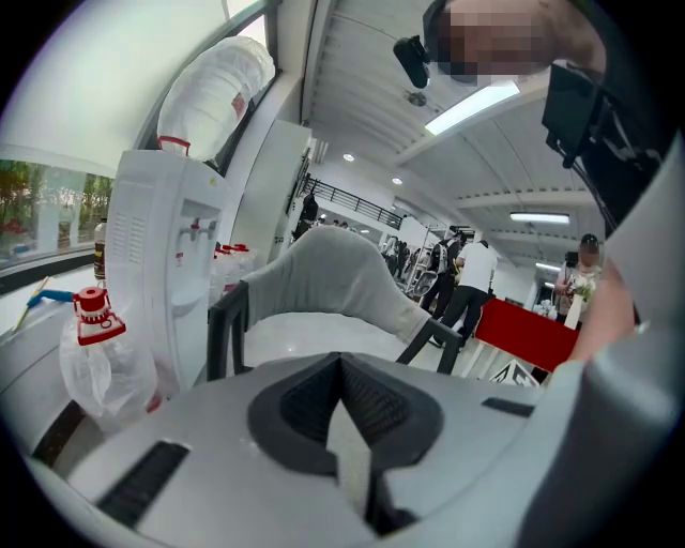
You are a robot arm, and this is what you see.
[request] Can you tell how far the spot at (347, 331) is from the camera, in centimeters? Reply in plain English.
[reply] Close to 157 cm.
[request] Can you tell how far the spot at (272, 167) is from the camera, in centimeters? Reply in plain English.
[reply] Close to 132 cm.
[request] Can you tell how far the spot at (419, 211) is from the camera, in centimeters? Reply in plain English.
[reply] Close to 423 cm.
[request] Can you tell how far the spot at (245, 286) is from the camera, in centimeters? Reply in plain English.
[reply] Close to 24 cm.
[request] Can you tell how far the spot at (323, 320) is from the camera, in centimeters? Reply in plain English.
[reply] Close to 165 cm.
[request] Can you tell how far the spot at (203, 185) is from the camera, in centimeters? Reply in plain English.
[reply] Close to 34 cm.
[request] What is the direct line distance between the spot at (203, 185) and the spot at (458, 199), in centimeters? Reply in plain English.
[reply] I get 460 cm.
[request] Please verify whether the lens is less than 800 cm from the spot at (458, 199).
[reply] Yes
